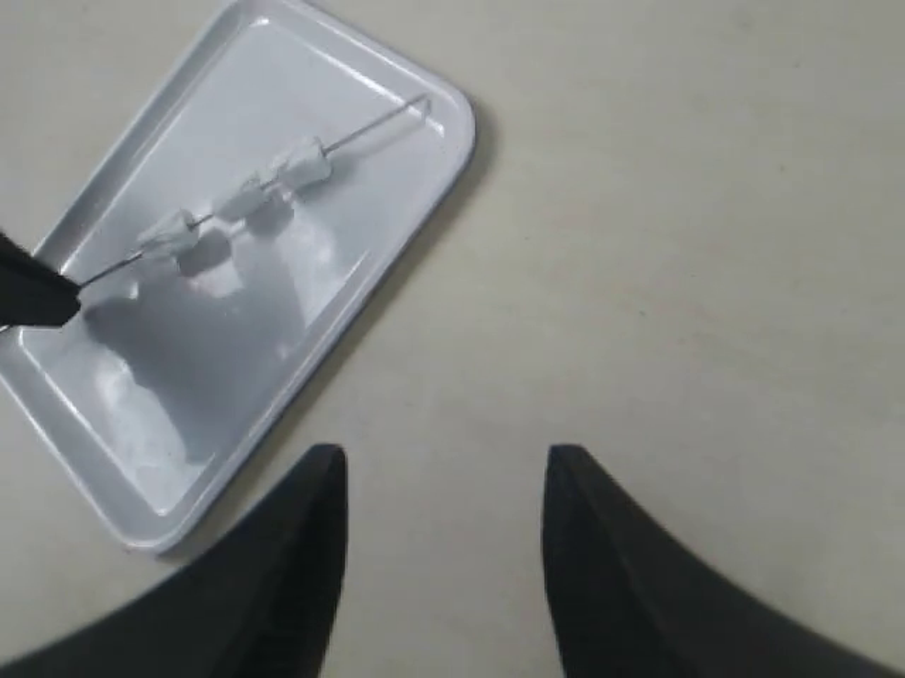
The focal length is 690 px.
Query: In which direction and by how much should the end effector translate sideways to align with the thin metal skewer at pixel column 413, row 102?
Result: Left by 1.5 cm
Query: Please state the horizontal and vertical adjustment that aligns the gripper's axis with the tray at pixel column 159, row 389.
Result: Left by 14.8 cm; down by 9.3 cm
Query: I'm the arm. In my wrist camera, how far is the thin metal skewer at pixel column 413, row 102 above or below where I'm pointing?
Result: Up by 4.7 cm
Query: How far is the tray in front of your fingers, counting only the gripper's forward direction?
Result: 22.6 cm
